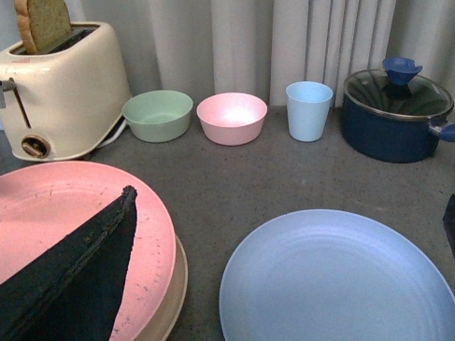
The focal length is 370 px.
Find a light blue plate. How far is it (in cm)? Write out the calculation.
Location: (316, 275)
Endpoints: (223, 275), (441, 275)
Apparent span = 441 - 223 = 218 px
True span ≈ 21.9 cm
Distance = focal length * true span / apparent span = 370 * 21.9 / 218 = 37.2 cm
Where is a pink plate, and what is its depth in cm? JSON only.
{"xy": [31, 206], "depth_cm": 40.7}
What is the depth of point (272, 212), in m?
0.48
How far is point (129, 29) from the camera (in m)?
0.70
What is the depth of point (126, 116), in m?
0.61
